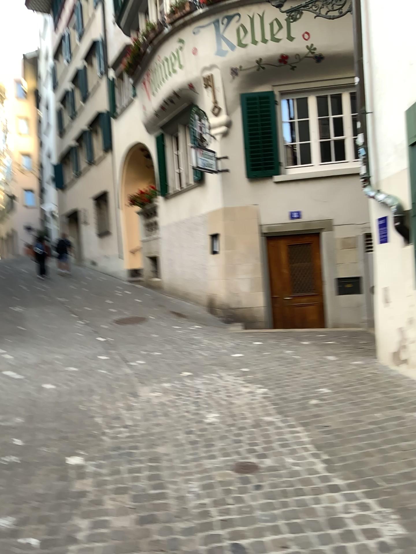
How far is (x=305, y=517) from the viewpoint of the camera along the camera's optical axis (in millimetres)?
2297

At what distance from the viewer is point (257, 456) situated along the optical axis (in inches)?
118

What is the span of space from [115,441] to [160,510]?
1.01 metres

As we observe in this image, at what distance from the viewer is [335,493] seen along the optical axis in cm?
247

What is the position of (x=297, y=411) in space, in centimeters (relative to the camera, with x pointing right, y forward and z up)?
(73, 377, -114)

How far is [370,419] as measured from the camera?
3.44 metres

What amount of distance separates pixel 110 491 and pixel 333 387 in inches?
94.7

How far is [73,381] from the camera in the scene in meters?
4.80

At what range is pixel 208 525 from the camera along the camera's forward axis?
2328mm

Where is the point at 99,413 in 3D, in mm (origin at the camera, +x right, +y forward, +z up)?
(-919, 3971, -1220)

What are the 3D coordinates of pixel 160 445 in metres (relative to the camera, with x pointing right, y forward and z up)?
(-0.33, 3.27, -1.23)

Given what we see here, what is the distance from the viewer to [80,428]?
3.65m

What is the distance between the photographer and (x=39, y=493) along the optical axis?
2.67 m

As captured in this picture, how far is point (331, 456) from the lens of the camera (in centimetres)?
289
